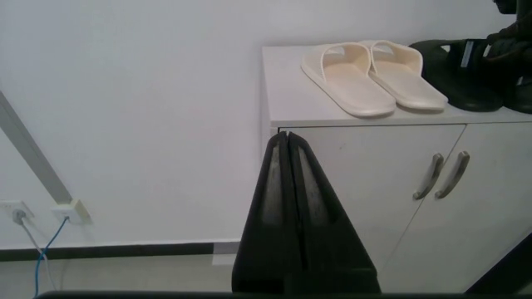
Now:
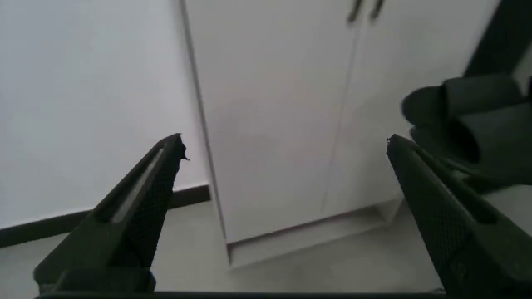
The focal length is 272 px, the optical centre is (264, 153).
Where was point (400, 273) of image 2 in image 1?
out of view
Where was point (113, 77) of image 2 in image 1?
[204, 160]
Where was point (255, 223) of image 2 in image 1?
out of view
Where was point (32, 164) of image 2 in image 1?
[128, 207]
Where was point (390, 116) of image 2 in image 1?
[437, 255]
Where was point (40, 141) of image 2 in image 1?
[139, 194]
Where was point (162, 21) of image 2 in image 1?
[253, 127]
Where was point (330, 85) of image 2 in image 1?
[387, 235]
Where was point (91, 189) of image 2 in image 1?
[165, 230]
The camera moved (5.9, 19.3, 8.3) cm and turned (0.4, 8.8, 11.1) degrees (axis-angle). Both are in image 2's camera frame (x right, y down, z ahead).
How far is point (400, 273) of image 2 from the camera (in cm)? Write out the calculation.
Same point in image 1: out of view, so can't triangulate
Depth by eye ≈ 61.4 cm
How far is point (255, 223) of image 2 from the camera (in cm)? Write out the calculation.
Same point in image 1: out of view, so can't triangulate
Depth by eye ≈ 52.2 cm
